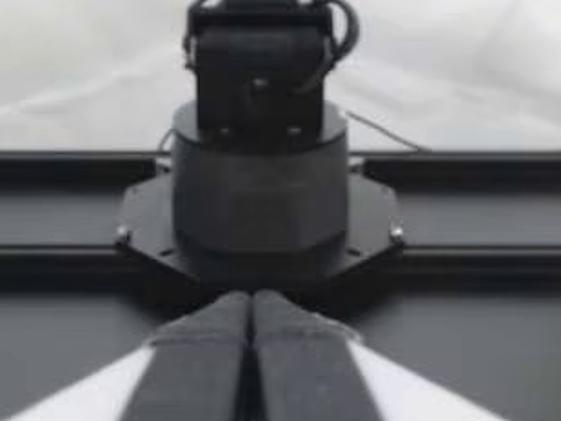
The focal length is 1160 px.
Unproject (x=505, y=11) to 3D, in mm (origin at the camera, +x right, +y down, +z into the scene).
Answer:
(195, -173, 1018)

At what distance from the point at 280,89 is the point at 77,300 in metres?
0.191

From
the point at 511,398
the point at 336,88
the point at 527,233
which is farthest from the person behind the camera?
the point at 336,88

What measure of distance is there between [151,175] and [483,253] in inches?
11.55

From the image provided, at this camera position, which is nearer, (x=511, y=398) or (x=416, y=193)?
(x=511, y=398)

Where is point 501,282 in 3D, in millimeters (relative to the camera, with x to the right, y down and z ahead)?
(149, 48, 779)

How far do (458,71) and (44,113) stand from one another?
0.376 meters

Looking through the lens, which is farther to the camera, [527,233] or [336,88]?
[336,88]

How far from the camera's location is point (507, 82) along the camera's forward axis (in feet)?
3.432

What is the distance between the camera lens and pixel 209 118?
0.750 m

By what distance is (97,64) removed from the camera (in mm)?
1050

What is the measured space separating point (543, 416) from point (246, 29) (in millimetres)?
291

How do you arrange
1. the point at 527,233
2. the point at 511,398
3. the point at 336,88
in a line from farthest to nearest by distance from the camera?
the point at 336,88 → the point at 527,233 → the point at 511,398

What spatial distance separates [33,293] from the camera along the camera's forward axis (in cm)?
76.4

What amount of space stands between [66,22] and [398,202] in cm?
34.7

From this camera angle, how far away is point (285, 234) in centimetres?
75.6

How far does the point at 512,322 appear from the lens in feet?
2.404

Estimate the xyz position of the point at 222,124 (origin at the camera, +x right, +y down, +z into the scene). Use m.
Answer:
(-0.037, -0.056, 0.751)

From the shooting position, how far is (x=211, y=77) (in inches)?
28.69

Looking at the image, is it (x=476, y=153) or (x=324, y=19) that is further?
(x=476, y=153)

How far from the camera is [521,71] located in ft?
3.395

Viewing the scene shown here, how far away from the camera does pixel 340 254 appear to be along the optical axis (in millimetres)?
765

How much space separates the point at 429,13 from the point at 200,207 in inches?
15.28
